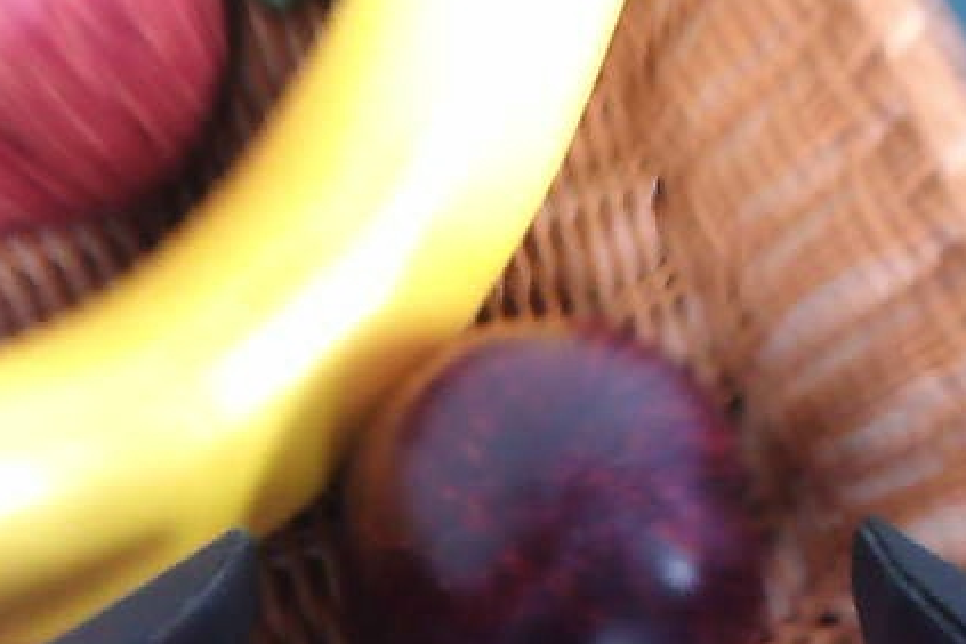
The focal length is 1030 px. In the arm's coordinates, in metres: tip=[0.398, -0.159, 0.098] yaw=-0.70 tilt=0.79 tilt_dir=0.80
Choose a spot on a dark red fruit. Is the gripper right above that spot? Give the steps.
Dark red fruit: pixel (549, 544)
Going straight down, the gripper lands at: (566, 554)
Error right in the image: about -0.003 m
Error up in the image: about 0.000 m
Image right, in the arm's axes = (cos(yaw), sin(yaw)) = (cos(-0.70), sin(-0.70)) = (0.765, -0.644)
Image up, in the arm's axes = (-sin(yaw), cos(yaw)) = (0.644, 0.765)
Move = error right * image right + error up * image up = -0.003 * (0.765, -0.644) + 0.000 * (0.644, 0.765) = (-0.002, 0.002) m
Goal = tip + move = (0.398, -0.159) + (-0.002, 0.002) = (0.396, -0.157) m
Length of the move = sqrt((-0.002)^2 + 0.002^2) = 0.003 m
Lined up (within 0.02 m)? 0.003 < 0.02, so yes
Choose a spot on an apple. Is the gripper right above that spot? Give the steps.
Apple: pixel (21, 23)
Going straight down, the gripper lands at: (566, 554)
Error right in the image: about -0.071 m
Error up in the image: about 0.064 m
Image right, in the arm's axes = (cos(yaw), sin(yaw)) = (cos(-0.70), sin(-0.70)) = (0.765, -0.644)
Image up, in the arm's axes = (-sin(yaw), cos(yaw)) = (0.644, 0.765)
Move = error right * image right + error up * image up = -0.071 * (0.765, -0.644) + 0.064 * (0.644, 0.765) = (-0.013, 0.095) m
Goal = tip + move = (0.398, -0.159) + (-0.013, 0.095) = (0.385, -0.064) m
Length of the move = sqrt((-0.013)^2 + 0.095^2) = 0.096 m
Lined up (within 0.02 m)? 0.096 >= 0.02, so no
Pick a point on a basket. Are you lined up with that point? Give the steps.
Basket: pixel (798, 195)
Going straight down, the gripper lands at: (566, 554)
Error right in the image: about 0.040 m
Error up in the image: about 0.064 m
Image right, in the arm's axes = (cos(yaw), sin(yaw)) = (cos(-0.70), sin(-0.70)) = (0.765, -0.644)
Image up, in the arm's axes = (-sin(yaw), cos(yaw)) = (0.644, 0.765)
Move = error right * image right + error up * image up = 0.040 * (0.765, -0.644) + 0.064 * (0.644, 0.765) = (0.072, 0.023) m
Goal = tip + move = (0.398, -0.159) + (0.072, 0.023) = (0.470, -0.136) m
Length of the move = sqrt(0.072^2 + 0.023^2) = 0.076 m
Lined up (within 0.02 m)? 0.076 >= 0.02, so no
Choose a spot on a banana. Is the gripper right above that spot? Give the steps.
Banana: pixel (5, 487)
Going straight down, the gripper lands at: (566, 554)
Error right in the image: about -0.066 m
Error up in the image: about 0.007 m
Image right, in the arm's axes = (cos(yaw), sin(yaw)) = (cos(-0.70), sin(-0.70)) = (0.765, -0.644)
Image up, in the arm's axes = (-sin(yaw), cos(yaw)) = (0.644, 0.765)
Move = error right * image right + error up * image up = -0.066 * (0.765, -0.644) + 0.007 * (0.644, 0.765) = (-0.046, 0.048) m
Goal = tip + move = (0.398, -0.159) + (-0.046, 0.048) = (0.352, -0.111) m
Length of the move = sqrt((-0.046)^2 + 0.048^2) = 0.066 m
Lined up (within 0.02 m)? 0.066 >= 0.02, so no
